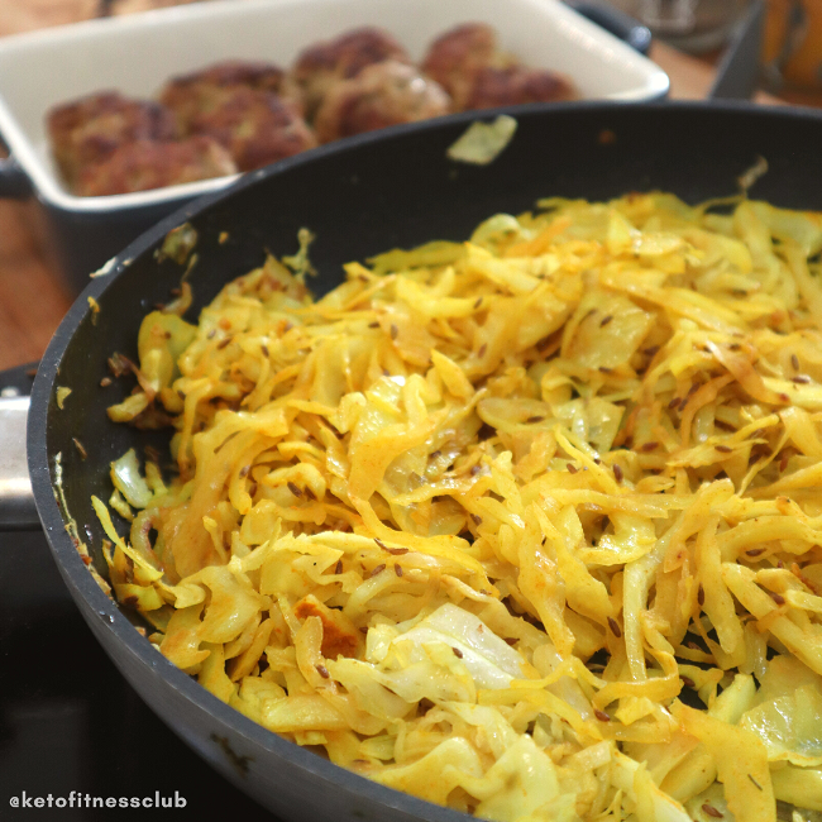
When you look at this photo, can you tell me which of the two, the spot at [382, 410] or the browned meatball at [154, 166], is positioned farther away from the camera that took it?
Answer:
Comparing the spot at [382, 410] with the browned meatball at [154, 166], the object at greater depth is the browned meatball at [154, 166].
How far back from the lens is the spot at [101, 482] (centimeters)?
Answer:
The range from the camera to the spot at [101, 482] is 41.7 centimeters.
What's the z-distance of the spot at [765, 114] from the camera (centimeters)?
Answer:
Looking through the camera, the spot at [765, 114] is about 49.0 centimeters away.
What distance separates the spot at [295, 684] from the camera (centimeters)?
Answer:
The range from the camera to the spot at [295, 684] is 38.1 centimeters.
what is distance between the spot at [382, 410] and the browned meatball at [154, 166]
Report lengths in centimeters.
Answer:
The distance from the spot at [382, 410] to the browned meatball at [154, 166] is 20.1 centimeters.
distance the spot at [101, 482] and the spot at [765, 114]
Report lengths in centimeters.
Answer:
The segment joining the spot at [101, 482] and the spot at [765, 114] has a length of 26.1 centimeters.
